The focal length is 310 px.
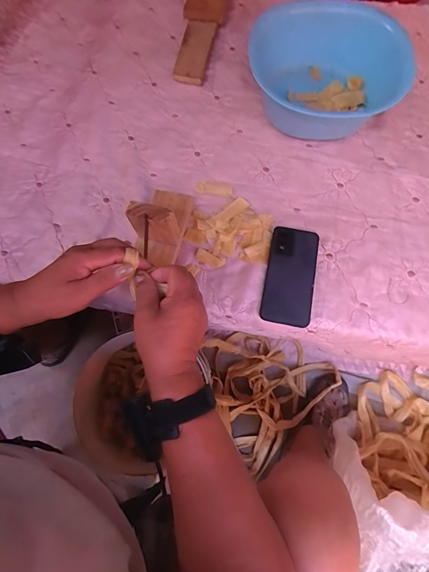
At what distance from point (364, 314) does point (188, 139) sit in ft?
1.490

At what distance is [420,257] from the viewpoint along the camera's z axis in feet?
1.696

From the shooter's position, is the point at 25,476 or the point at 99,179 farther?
the point at 99,179

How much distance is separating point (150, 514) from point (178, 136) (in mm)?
656

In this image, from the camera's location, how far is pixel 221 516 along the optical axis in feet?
0.887

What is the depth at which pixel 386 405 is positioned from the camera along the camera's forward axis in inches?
31.28

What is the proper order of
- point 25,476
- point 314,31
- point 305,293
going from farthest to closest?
point 314,31
point 305,293
point 25,476

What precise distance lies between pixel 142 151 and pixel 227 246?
0.900 feet

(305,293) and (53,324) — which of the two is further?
(53,324)

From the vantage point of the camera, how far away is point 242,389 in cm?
80.7

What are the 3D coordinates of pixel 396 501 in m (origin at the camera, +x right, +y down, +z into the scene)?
(0.290, 0.343, 0.497)

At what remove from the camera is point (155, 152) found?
0.616m

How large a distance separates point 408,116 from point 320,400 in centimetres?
63.4

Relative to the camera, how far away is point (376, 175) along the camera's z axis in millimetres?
568

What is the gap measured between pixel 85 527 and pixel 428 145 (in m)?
0.759

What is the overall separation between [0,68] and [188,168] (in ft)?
2.051

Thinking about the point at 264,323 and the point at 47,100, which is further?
the point at 47,100

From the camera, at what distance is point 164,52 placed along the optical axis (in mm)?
708

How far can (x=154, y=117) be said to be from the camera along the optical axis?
0.645m

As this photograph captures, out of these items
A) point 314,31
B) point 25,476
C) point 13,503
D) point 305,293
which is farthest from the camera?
point 314,31

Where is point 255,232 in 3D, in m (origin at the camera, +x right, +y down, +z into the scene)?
(0.070, -0.091, 0.533)

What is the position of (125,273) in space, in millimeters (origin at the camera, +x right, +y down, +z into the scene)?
(-101, -14, 352)

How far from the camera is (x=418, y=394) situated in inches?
31.39
